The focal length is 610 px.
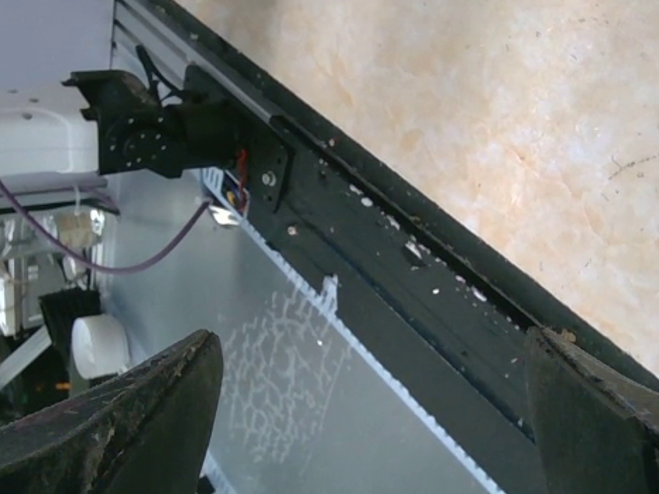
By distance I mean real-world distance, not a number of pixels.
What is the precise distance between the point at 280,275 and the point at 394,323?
160 mm

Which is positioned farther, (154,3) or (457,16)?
(154,3)

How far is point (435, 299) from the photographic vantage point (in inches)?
17.81

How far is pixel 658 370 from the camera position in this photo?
32.5 cm

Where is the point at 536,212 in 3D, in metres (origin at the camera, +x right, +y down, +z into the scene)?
(0.130, -0.022, 0.371)

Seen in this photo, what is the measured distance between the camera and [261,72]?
23.00 inches

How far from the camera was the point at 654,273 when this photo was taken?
31.8 cm

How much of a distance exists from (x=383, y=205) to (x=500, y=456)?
209 mm

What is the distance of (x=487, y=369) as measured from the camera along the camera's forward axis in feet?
1.387

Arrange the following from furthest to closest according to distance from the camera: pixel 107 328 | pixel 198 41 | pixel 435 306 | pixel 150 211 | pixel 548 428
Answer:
1. pixel 107 328
2. pixel 150 211
3. pixel 198 41
4. pixel 435 306
5. pixel 548 428

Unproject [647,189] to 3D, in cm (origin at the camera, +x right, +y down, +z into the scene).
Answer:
(17.2, -3.1, 31.4)

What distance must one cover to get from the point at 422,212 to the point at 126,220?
565 mm

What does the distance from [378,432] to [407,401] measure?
2.12 inches

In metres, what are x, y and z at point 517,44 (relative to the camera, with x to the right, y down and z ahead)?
(0.114, -0.123, 0.362)

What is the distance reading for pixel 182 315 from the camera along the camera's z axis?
2.633ft

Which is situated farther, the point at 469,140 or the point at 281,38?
the point at 281,38

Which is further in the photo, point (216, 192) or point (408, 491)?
point (216, 192)

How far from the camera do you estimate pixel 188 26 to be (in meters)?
0.680

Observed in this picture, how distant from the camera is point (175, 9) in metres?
0.702

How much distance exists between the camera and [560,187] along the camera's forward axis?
35.5cm

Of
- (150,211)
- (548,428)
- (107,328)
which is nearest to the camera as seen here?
(548,428)

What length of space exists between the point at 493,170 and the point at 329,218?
179mm

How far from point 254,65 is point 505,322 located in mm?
350
